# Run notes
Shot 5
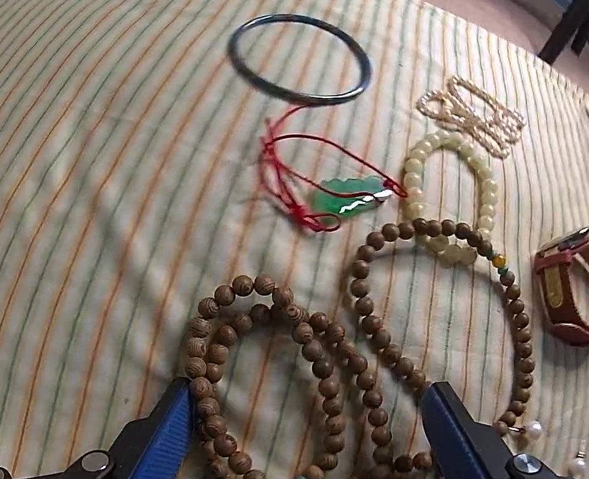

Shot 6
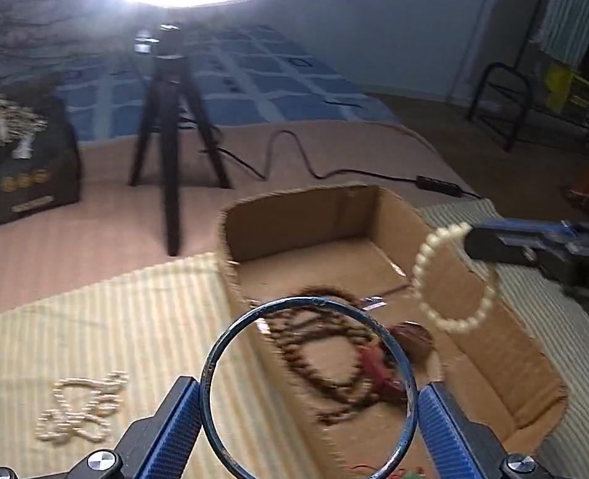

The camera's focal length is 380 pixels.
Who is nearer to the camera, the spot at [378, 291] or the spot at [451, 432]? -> spot at [451, 432]
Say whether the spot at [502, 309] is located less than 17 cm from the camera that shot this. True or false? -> False
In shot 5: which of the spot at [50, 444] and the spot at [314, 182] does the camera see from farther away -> spot at [314, 182]
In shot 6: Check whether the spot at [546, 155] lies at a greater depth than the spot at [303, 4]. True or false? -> True
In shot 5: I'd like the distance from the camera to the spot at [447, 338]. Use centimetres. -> 13.0
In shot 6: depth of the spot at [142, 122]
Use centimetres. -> 35.1
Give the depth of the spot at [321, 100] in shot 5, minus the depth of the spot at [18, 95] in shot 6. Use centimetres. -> -11.9
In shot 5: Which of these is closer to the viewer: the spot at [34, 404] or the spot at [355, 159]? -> spot at [34, 404]
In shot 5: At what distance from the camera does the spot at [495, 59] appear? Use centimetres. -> 22.0
